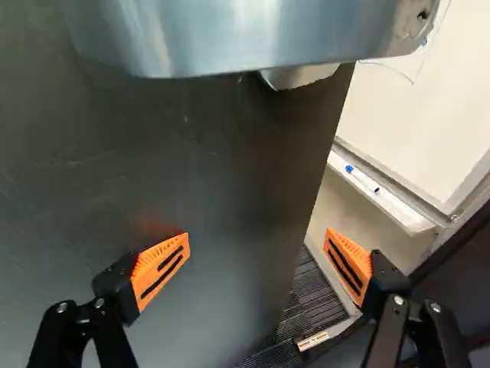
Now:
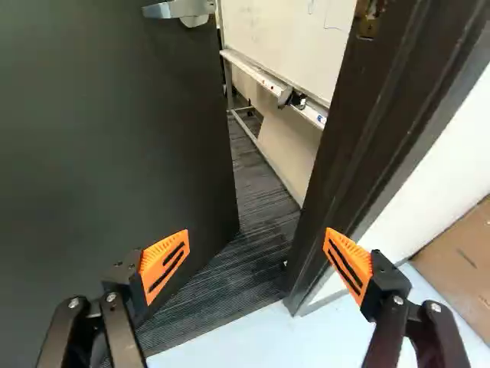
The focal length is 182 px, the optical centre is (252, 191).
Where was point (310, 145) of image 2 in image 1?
[328, 189]
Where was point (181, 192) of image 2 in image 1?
hidden
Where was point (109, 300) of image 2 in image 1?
on the gripper
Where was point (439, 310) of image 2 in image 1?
on the gripper
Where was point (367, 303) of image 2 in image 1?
on the gripper
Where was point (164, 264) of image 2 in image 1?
on the gripper
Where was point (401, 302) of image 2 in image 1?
on the gripper
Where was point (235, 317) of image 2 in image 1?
out of view
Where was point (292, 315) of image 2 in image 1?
out of view
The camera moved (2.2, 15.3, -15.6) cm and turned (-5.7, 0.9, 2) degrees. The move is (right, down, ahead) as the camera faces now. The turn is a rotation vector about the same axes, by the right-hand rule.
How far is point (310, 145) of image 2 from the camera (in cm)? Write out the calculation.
Match in image 1: (328, 189)
Lens distortion: small
Without the rotation = (328, 189) rotated by (5.7, -0.9, -2) degrees = (325, 168)
Shift in y = 168 − 145 = 23 px
Pixels from centre = 168 − 191 = -23 px
Depth = (focal length × move down − pixels from centre × move ahead) / shift = (182 × 15.3 − (-23) × (-15.6)) / 23 = (2784.6 − 358.8) / 23 = 2425.8 / 23 = 105.5 cm
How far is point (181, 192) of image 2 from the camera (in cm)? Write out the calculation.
Match in image 1: hidden, so can't triangulate
Depth ≈ 63.1 cm
